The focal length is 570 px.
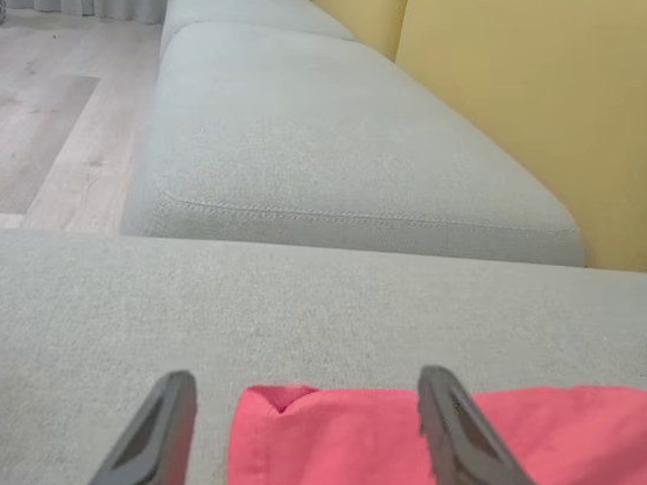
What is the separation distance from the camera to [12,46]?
2.532 m

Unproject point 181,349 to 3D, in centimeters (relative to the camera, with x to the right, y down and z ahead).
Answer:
(-8.1, 6.0, 31.6)

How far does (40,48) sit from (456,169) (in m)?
2.418

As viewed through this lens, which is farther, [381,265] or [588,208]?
[588,208]

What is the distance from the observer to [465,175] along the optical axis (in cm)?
74.8

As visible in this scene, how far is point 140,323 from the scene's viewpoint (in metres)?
0.335

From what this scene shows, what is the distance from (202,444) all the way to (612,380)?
255mm

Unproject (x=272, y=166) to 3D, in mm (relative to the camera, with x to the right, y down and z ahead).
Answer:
(-59, -86, 679)

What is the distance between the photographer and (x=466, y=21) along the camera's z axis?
1235mm

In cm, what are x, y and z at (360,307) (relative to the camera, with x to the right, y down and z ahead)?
(2.5, 4.4, 38.6)

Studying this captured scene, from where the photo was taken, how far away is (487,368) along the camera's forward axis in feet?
1.113

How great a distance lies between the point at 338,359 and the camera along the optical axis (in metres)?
0.328

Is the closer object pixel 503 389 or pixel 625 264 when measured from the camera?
pixel 503 389

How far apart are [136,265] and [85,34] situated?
2986 mm

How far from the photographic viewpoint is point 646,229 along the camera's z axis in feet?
2.349

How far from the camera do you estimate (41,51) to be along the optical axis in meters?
2.544

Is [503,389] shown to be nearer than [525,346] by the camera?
Yes

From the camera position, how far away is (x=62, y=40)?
9.078 feet

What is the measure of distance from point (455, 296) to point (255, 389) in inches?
8.09

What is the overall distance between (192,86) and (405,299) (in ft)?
2.148

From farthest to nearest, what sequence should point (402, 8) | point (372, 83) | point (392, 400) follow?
1. point (402, 8)
2. point (372, 83)
3. point (392, 400)

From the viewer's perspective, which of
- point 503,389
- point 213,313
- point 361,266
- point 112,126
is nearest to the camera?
point 503,389

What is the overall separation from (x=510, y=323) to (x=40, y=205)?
117.2 cm
